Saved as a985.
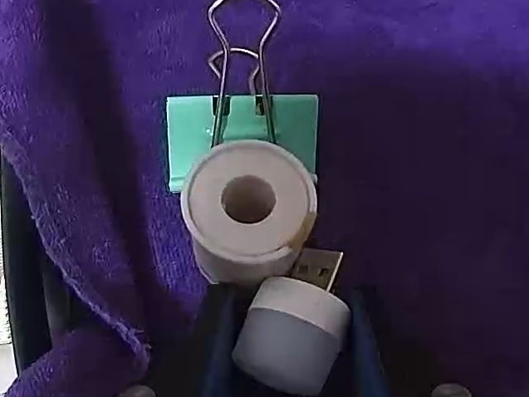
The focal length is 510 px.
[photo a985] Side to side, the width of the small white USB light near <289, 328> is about 2 cm.
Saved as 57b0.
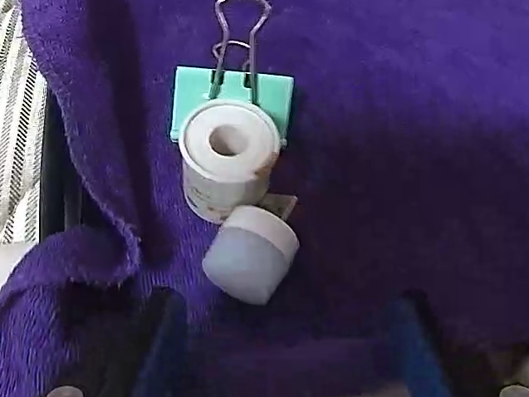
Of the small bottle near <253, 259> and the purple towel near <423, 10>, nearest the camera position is the small bottle.
